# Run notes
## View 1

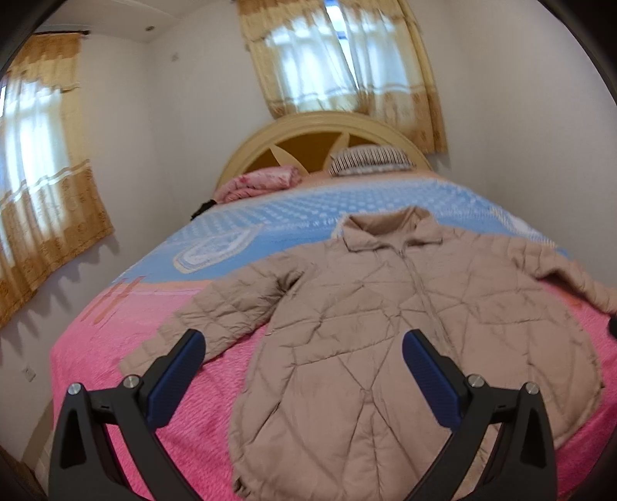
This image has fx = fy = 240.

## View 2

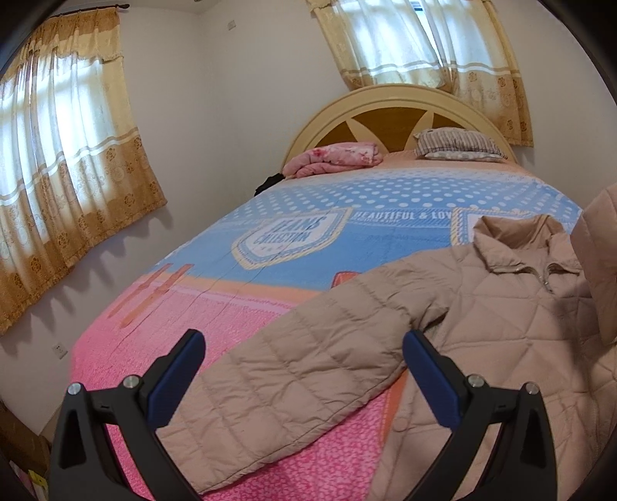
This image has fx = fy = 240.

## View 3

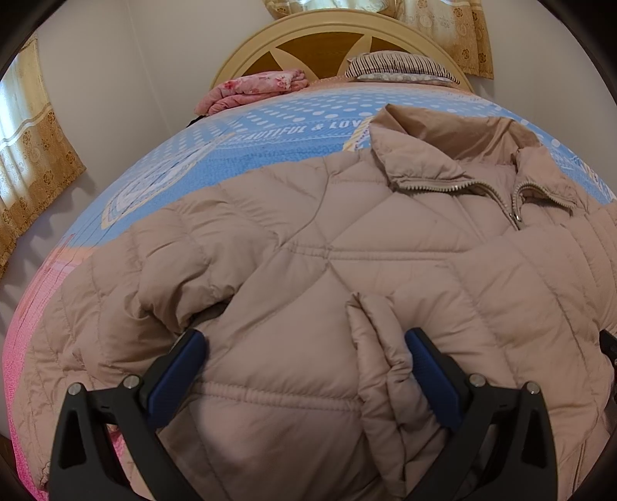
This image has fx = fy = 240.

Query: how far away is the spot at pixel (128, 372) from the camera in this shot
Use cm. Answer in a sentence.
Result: The depth at the spot at pixel (128, 372) is 9.8 cm.
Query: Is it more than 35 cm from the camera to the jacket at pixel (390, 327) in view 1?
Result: Nope
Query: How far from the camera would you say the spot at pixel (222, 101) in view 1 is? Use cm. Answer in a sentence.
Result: The spot at pixel (222, 101) in view 1 lies at roughly 169.8 cm from the camera.
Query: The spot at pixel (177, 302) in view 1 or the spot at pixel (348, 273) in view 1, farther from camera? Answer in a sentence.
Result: Checking the spot at pixel (177, 302) in view 1 against the spot at pixel (348, 273) in view 1, the farther from the camera turns out to be the spot at pixel (177, 302) in view 1.
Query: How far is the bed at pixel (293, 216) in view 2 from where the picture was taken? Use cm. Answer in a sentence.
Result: The range from the camera to the bed at pixel (293, 216) in view 2 is 76.4 cm.
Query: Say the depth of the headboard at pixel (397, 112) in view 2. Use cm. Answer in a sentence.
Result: Along the camera's viewing axis, the headboard at pixel (397, 112) in view 2 is 132.9 cm out.
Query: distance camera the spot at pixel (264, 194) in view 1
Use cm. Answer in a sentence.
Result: The depth at the spot at pixel (264, 194) in view 1 is 148.6 cm.
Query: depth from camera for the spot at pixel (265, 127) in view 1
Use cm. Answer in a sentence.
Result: The spot at pixel (265, 127) in view 1 appears at a camera distance of 174.0 cm.
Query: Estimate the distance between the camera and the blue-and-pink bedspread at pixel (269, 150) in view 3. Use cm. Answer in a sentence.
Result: The distance from the camera to the blue-and-pink bedspread at pixel (269, 150) in view 3 is 34.4 cm.
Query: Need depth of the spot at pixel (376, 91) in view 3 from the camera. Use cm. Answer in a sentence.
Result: The spot at pixel (376, 91) in view 3 has a depth from the camera of 67.4 cm.
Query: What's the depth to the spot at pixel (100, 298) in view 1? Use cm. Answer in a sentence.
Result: Looking through the camera, the spot at pixel (100, 298) in view 1 is about 62.5 cm away.
